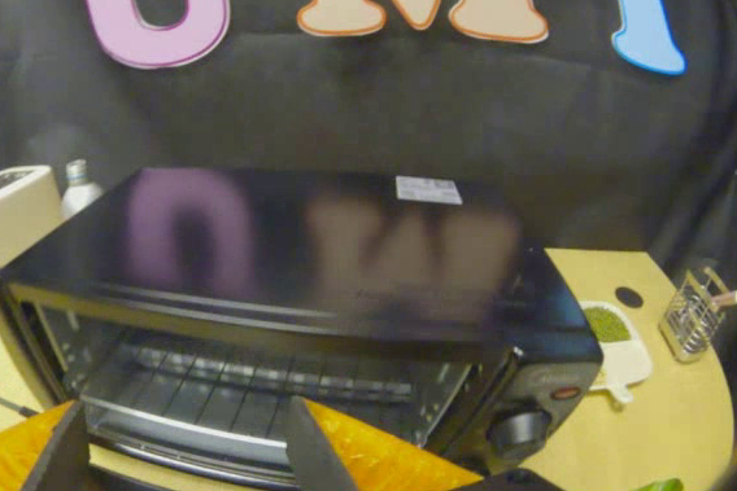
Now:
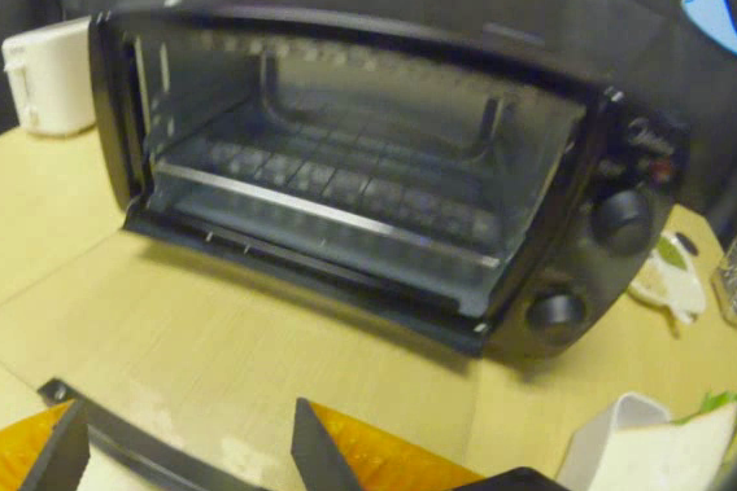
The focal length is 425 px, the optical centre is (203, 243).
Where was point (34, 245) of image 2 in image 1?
out of view
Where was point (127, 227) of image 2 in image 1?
hidden
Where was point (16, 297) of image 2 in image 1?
out of view
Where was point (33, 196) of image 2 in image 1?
out of view
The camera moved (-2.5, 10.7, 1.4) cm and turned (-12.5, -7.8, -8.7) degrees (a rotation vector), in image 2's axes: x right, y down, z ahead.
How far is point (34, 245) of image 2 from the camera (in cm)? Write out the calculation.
Same point in image 1: out of view, so can't triangulate
Estimated depth: about 33.0 cm
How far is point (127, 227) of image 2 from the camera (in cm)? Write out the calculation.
Same point in image 1: hidden, so can't triangulate
Estimated depth: about 28.4 cm
